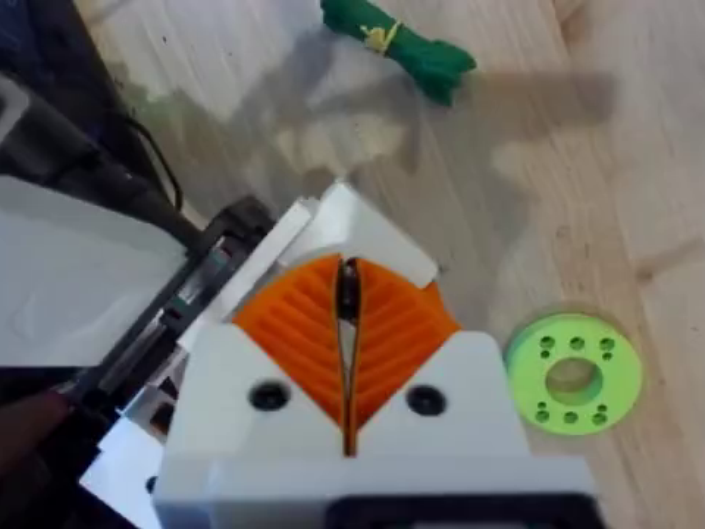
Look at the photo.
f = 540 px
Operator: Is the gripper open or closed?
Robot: Closed, or nearly closed
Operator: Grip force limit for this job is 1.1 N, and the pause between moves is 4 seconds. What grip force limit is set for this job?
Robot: The grip force limit is 1.1 N.
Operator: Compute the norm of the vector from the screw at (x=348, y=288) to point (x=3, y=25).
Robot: about 34 centimetres
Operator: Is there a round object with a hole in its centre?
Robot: Yes, there is.
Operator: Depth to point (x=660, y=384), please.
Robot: about 39 centimetres
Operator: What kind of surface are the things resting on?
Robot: A light wooden surface
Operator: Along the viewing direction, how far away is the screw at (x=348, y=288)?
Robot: about 18 centimetres
